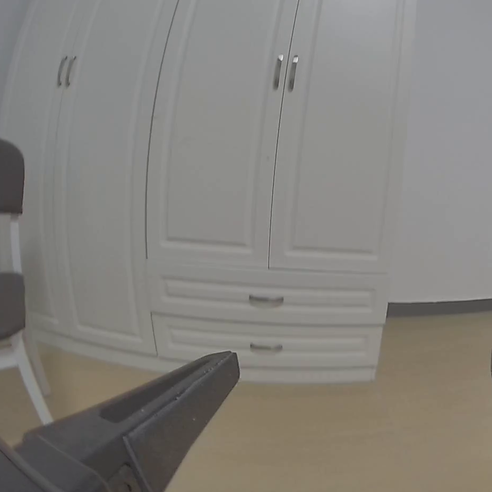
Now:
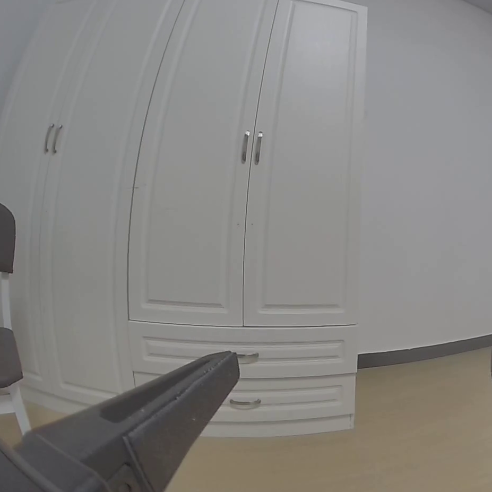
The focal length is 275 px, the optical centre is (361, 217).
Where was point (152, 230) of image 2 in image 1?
[173, 163]
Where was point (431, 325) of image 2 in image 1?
[458, 280]
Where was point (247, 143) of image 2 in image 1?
[280, 68]
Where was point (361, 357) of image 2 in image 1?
[390, 306]
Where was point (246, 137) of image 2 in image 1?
[279, 62]
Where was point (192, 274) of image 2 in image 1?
[215, 211]
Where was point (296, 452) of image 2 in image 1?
[315, 402]
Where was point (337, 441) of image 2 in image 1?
[357, 392]
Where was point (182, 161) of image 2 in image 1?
[207, 88]
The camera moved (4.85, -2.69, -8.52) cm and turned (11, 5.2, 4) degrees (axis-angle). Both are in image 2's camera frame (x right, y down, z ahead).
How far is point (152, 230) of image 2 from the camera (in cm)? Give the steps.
Same point in image 1: (173, 163)
Lens distortion: too large to triangulate
Depth by eye ≈ 76.5 cm
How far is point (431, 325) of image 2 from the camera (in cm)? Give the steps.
Same point in image 1: (458, 280)
Lens distortion: too large to triangulate
Depth by eye ≈ 166.2 cm
